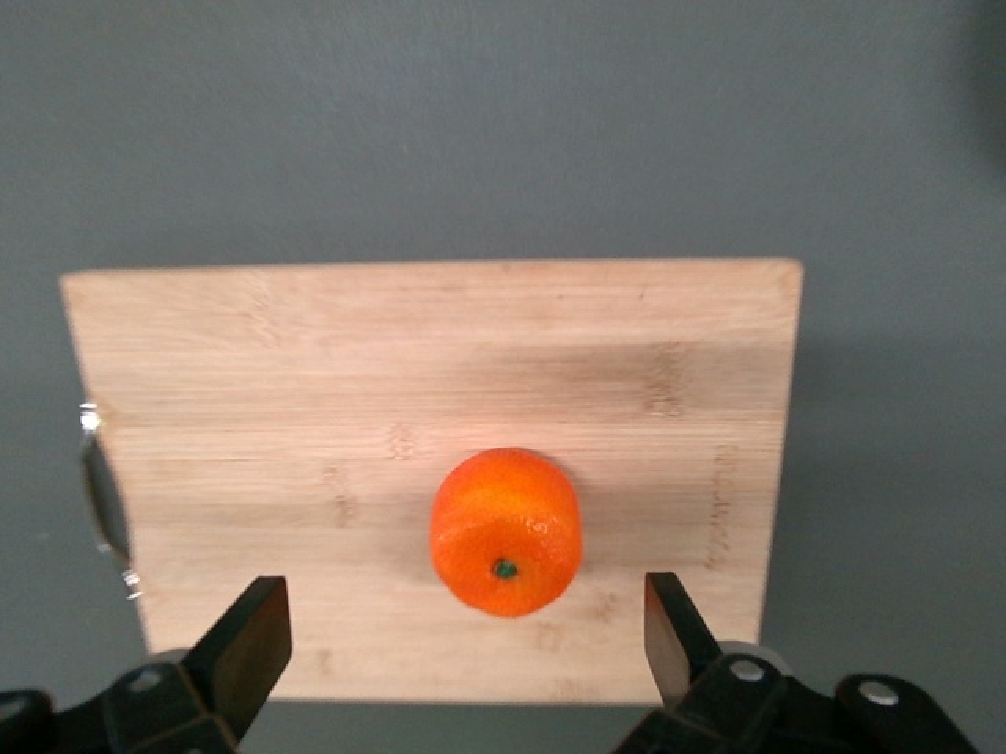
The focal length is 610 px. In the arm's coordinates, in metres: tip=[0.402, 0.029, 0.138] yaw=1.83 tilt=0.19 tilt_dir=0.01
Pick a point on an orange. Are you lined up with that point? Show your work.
Orange: pixel (506, 531)
Going straight down, the gripper lands at: (493, 467)
Offset right in the image ≈ 0.006 m
Offset up in the image ≈ -0.019 m
Image right, in the arm's axes = (cos(yaw), sin(yaw)) = (cos(1.83), sin(1.83)) = (-0.256, 0.967)
Image up, in the arm's axes = (-sin(yaw), cos(yaw)) = (-0.967, -0.256)
Move = offset right · image right + offset up · image up = 0.006 · (-0.256, 0.967) + (-0.019) · (-0.967, -0.256) = (0.017, 0.011) m
New position = tip + move = (0.402, 0.029) + (0.017, 0.011) = (0.419, 0.040) m
Distance to move = √(0.017² + 0.011²) = 0.02025 m
Lined up (within 0.02 m)? 0.02025 ≥ 0.02, so no
